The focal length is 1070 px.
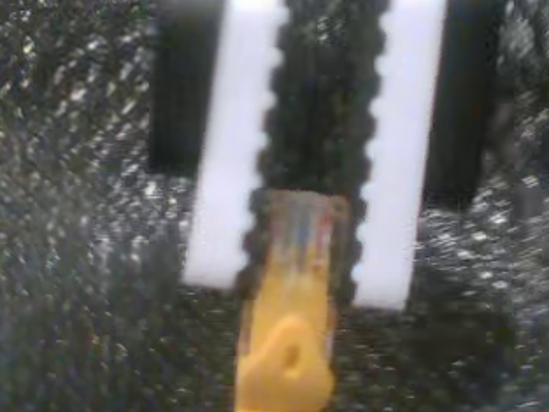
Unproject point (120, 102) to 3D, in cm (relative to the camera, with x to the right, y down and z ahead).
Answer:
(-5.8, -3.9, 40.2)

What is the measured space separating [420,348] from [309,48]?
0.388 feet

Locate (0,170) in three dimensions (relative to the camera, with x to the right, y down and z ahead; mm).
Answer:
(-104, -13, 405)

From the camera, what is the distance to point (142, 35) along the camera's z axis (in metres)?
0.40

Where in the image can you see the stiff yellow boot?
(283, 383)

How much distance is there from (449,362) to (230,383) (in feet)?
0.26

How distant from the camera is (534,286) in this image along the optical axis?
38.7 cm

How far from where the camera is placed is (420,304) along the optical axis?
38.9 cm

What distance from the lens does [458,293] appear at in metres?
0.39

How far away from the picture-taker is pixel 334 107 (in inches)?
15.64

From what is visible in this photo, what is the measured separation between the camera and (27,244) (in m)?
0.40

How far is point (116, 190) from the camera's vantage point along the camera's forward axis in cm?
40.0

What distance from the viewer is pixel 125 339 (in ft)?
1.30

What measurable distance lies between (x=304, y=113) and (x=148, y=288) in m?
0.09

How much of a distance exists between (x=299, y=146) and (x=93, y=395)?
0.12m
